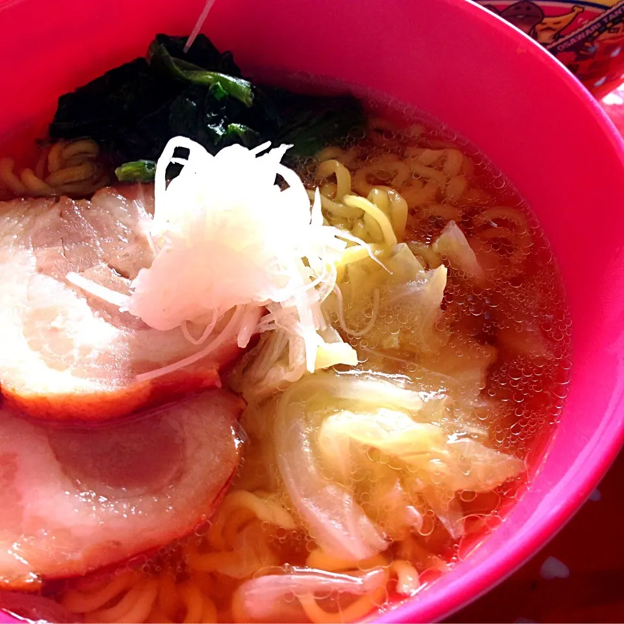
Calculate the distance from the shredded white leek seen at (236,256) to the dark green leafy vegetable seen at (195,110). Report lengths in m. Roughly is fine. Leave out the unit.
0.05

Does the camera see the dark green leafy vegetable seen at (195,110) at a greater distance than the shredded white leek? (yes/no)
Yes

Please report the distance between the lens and the spot at pixel (214,437). Report lengths in m. Roughly is fine. Leave out the unit.
0.20

Give me the range from the camera to the spot at pixel (293,86). Report lengths in m. Roughly is fine. Leave out the unit.
0.25

Let me know whether the spot at pixel (535,270) is farther from the camera than 0.44 m. (yes/no)
No

how far apart the spot at pixel (264,447) and the spot at pixel (293,86)
Report lengths in m. Roughly is fine. Leave out the unit.
0.10

